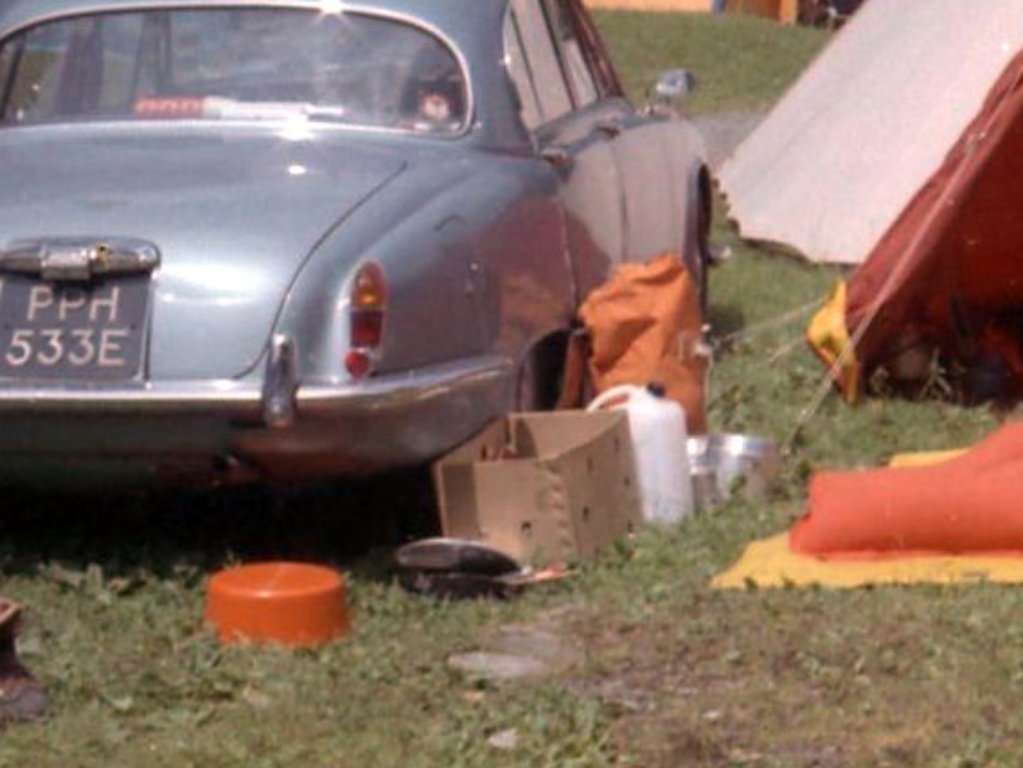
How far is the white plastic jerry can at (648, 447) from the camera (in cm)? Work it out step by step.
Opposite edges: (619, 385), (682, 523)
Physical size: about 40.5 cm
Apparent size = sqrt((682 - 619)^2 + (523 - 385)^2) = 152 px
Focal length: about 2690 px
Depth = focal length * physical size / apparent size = 2690 * 40.5 / 152 = 716.7 cm
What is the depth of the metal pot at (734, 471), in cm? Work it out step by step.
Opposite edges: (690, 471), (780, 471)
Physical size: about 24.7 cm
Apparent size = 780 - 690 = 90 px
Depth = focal length * physical size / apparent size = 2690 * 24.7 / 90 = 738.3 cm
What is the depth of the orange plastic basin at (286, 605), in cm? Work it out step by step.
Opposite edges: (204, 607), (350, 607)
Physical size: about 32.9 cm
Apparent size = 350 - 204 = 146 px
Depth = focal length * physical size / apparent size = 2690 * 32.9 / 146 = 606.2 cm
